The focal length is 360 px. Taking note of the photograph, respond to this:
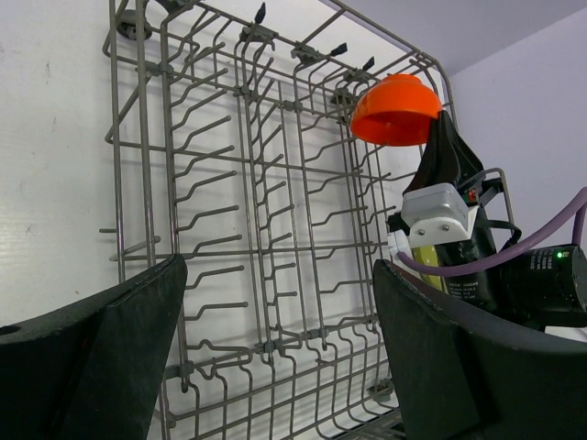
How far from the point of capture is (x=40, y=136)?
328 millimetres

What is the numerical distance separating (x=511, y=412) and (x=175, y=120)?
1.315 feet

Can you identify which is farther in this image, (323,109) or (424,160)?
(323,109)

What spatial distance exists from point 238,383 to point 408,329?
333mm

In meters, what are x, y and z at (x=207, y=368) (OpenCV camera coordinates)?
(-0.088, 0.152, 0.372)

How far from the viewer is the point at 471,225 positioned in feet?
0.996

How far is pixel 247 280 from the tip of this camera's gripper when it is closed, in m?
0.278

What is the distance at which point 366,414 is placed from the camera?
1.663 feet

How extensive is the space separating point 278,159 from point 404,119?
0.542 ft

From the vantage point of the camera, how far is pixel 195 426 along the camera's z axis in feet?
1.155

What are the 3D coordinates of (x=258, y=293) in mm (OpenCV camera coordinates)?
(-40, 85, 426)

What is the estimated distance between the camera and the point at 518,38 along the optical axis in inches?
30.60

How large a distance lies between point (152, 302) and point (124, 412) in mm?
32

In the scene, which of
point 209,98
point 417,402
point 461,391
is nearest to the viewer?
point 461,391

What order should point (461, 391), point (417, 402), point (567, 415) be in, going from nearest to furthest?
point (567, 415)
point (461, 391)
point (417, 402)

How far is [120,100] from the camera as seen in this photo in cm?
37.1

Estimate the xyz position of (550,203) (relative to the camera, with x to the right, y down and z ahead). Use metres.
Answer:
(0.536, -0.038, 0.736)

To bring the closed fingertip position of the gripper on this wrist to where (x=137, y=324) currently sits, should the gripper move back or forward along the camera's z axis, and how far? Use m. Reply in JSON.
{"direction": "back", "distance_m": 0.045}

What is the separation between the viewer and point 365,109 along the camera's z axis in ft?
1.343

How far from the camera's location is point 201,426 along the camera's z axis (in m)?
0.358

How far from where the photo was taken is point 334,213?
49.1 centimetres

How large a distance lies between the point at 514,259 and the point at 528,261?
0.040 feet

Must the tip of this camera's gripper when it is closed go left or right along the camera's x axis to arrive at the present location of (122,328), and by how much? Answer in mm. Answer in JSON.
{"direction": "left", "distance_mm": 39}

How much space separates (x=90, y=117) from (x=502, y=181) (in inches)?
16.75

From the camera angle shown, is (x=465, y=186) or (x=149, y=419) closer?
(x=149, y=419)

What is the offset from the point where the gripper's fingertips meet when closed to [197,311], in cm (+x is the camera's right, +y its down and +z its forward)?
(-9.4, 7.6, 23.0)

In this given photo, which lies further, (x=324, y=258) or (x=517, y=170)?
(x=517, y=170)
